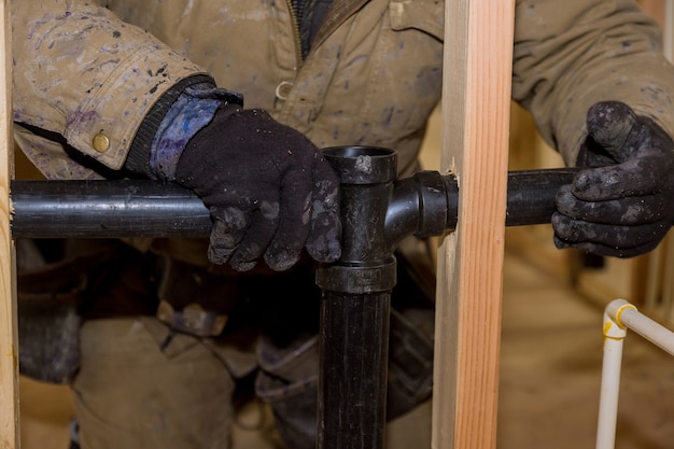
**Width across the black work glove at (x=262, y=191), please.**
approx. 4.9 in

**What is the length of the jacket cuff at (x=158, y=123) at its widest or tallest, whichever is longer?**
approx. 4.4 in

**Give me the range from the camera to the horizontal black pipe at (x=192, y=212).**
approx. 45.9 in

